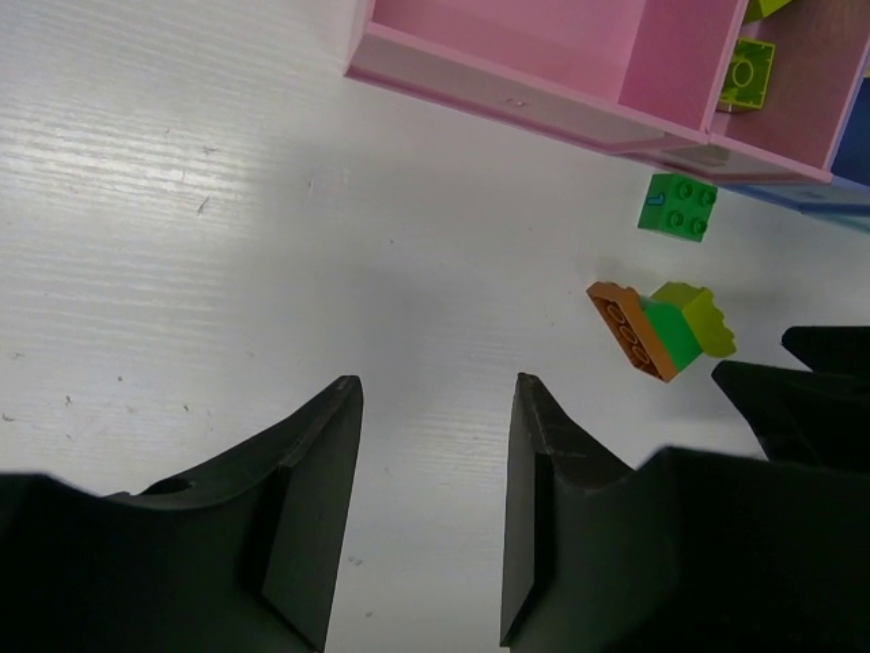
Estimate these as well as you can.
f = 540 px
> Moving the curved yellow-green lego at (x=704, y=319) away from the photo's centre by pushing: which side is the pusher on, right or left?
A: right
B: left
B
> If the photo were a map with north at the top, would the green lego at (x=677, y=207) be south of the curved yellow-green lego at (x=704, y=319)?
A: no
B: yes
A
